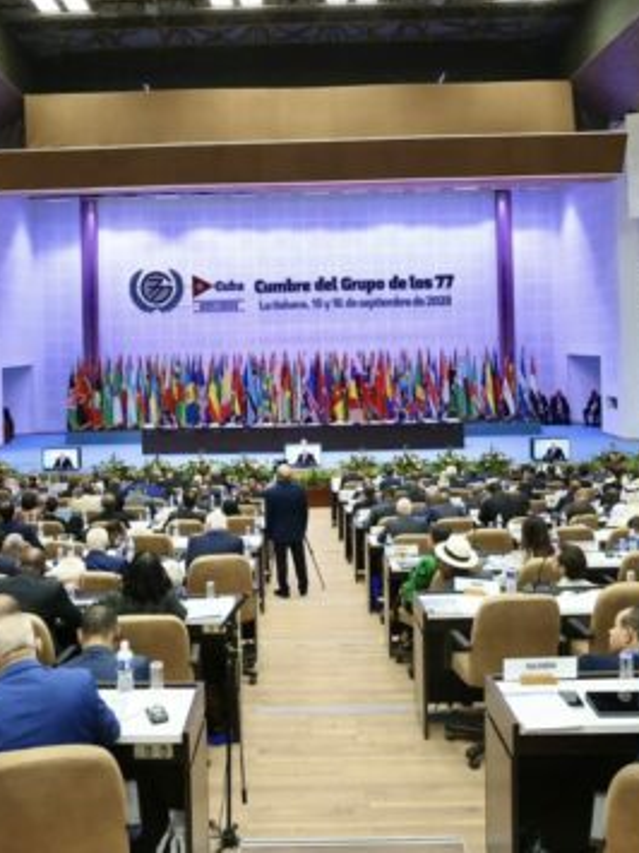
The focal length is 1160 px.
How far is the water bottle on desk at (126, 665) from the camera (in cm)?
460.2
